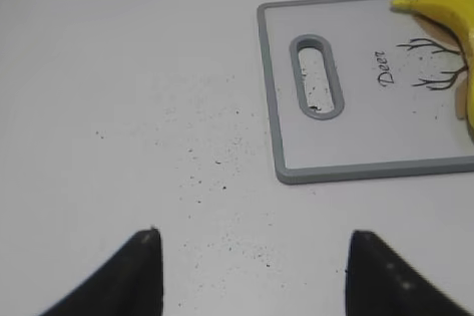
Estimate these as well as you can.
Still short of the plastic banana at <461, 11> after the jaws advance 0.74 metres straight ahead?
no

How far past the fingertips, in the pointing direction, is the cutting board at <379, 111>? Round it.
0.31 metres

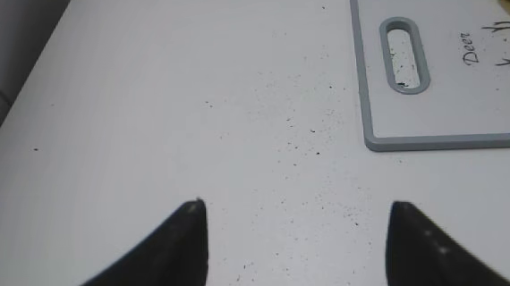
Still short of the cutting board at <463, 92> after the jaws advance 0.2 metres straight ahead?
yes

